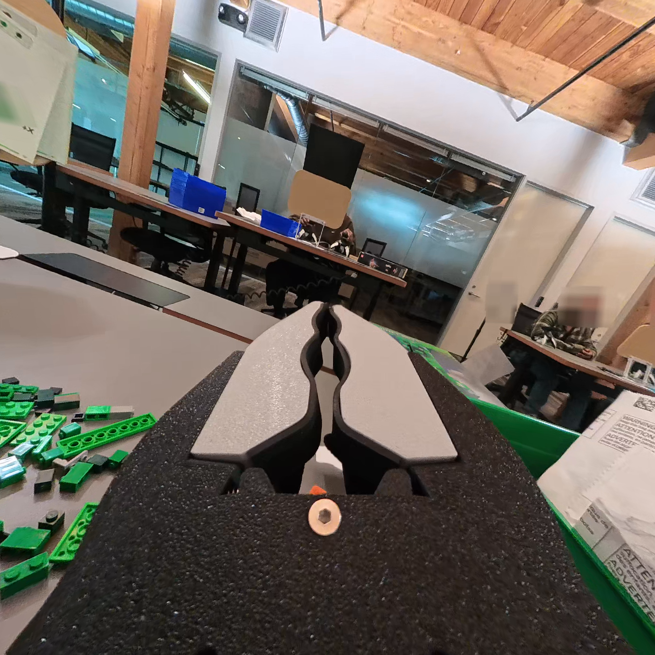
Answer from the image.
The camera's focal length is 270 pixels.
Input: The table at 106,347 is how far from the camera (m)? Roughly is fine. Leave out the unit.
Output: 0.3
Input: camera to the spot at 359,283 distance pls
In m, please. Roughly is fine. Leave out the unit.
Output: 1.7
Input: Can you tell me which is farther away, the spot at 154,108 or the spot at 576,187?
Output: spot at 576,187
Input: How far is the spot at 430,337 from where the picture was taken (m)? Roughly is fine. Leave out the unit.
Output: 4.1
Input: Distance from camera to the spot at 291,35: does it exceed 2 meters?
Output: yes
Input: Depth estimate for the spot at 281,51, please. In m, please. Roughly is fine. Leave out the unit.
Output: 3.2
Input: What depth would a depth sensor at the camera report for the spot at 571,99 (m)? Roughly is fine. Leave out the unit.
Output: 3.0
